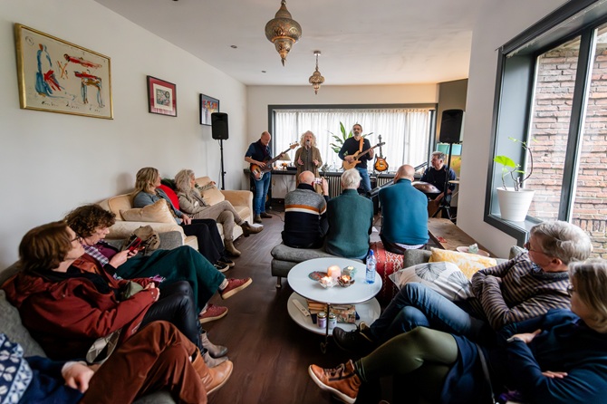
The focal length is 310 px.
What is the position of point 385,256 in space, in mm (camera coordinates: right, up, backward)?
(673, -450, -2525)

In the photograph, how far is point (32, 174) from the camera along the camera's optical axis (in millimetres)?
2340

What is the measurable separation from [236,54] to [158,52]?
1.12 m

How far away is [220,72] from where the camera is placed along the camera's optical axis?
5.54 metres

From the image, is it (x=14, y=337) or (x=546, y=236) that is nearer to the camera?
(x=14, y=337)

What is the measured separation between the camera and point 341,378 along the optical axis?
155cm

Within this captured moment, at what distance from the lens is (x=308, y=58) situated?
15.0 ft

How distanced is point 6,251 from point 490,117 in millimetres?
3976

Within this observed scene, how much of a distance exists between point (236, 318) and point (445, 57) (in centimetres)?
445

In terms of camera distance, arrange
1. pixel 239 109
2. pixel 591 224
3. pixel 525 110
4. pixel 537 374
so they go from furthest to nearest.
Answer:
pixel 239 109 → pixel 525 110 → pixel 591 224 → pixel 537 374

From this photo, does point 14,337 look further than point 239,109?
No

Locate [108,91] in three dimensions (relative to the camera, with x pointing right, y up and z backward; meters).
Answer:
(-1.89, 1.08, -2.98)

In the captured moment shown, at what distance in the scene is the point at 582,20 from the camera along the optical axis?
1867 millimetres

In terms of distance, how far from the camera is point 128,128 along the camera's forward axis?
10.9ft

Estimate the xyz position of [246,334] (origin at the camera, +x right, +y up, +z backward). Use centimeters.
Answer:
(-40, -95, -220)

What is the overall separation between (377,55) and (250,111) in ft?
11.2

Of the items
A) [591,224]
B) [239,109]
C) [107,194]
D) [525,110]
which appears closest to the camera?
[591,224]

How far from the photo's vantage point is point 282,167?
677cm

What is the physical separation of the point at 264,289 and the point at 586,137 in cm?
267

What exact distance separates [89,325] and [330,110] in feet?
20.3

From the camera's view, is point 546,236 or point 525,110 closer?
point 546,236

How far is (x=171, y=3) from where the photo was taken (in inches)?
111

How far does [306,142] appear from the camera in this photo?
18.4ft
